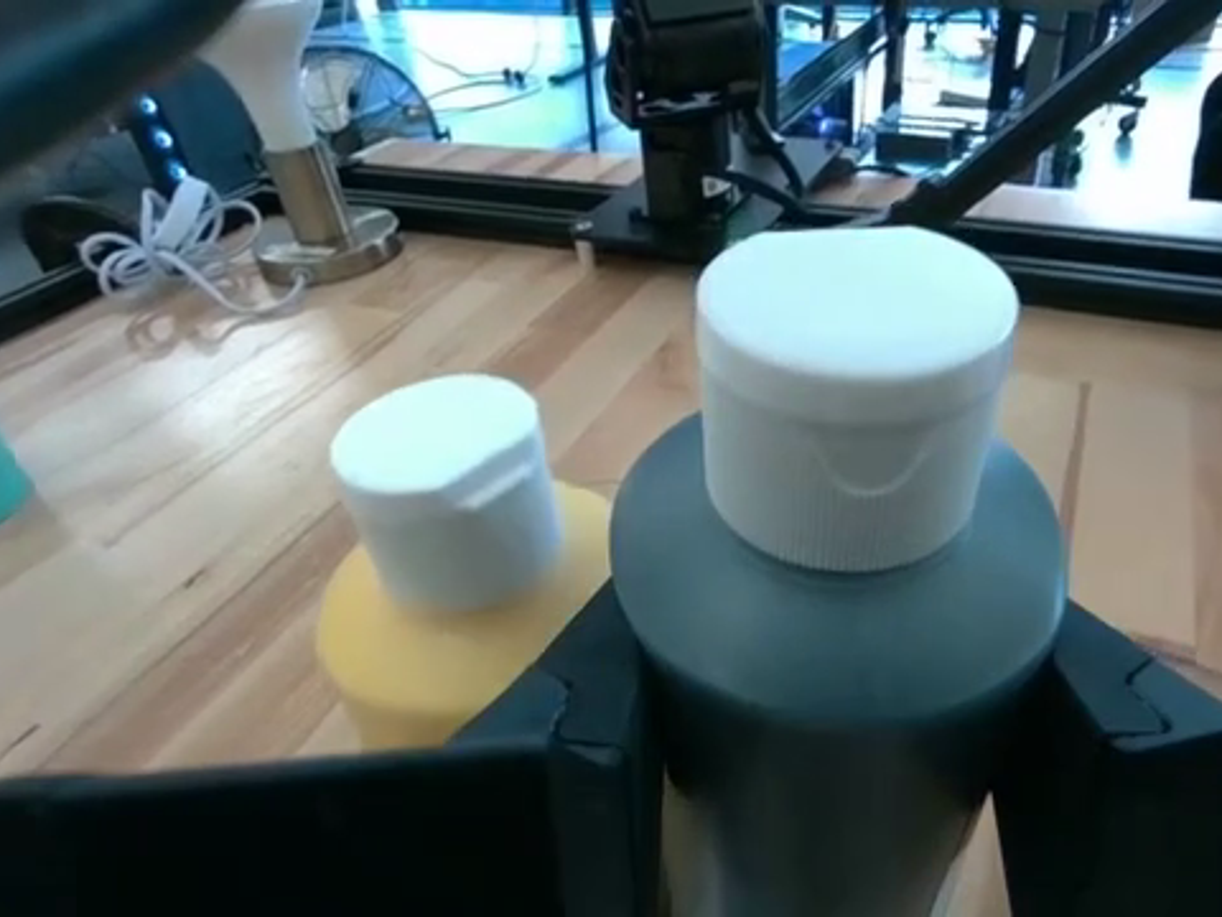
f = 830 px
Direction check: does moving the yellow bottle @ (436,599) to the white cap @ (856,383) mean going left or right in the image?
right
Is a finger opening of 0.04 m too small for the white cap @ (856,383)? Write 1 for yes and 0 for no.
0
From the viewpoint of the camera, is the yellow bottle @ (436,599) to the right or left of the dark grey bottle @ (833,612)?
left
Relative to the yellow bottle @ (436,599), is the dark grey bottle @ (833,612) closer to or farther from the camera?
closer
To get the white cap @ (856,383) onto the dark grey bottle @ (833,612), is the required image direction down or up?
down
